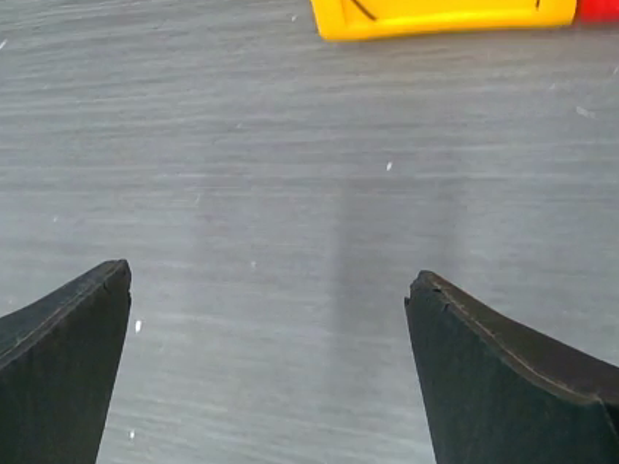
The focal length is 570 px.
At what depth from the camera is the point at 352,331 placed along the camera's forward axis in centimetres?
29.5

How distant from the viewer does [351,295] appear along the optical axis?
298 mm

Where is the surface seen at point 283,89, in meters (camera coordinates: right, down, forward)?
(-0.015, -0.081, 0.324)

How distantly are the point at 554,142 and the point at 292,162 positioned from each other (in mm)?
132

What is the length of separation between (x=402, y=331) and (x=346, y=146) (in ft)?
0.33

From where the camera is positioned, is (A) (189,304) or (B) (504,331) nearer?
(B) (504,331)

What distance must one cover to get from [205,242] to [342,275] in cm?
8.3

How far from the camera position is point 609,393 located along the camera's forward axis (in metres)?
0.07

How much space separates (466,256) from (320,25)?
0.14 meters

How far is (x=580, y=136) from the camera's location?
0.896 ft

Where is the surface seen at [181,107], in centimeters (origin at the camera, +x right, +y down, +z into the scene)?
(-7.8, -7.7, 34.4)

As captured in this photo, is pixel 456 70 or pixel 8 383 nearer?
pixel 8 383

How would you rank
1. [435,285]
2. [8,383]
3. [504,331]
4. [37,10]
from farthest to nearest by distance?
1. [37,10]
2. [435,285]
3. [504,331]
4. [8,383]

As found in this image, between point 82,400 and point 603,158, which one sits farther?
point 603,158

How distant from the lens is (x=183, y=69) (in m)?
0.35

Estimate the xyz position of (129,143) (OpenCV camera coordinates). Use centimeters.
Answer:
(-11.4, -5.6, 35.3)

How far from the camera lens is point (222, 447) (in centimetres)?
30.9

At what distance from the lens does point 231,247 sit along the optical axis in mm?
322

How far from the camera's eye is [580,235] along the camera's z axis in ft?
0.88

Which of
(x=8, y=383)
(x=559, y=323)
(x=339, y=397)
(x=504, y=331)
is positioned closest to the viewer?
(x=8, y=383)

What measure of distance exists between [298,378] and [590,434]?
0.24 metres

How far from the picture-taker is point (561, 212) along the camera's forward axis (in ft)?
0.89

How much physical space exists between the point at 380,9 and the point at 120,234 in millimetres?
200
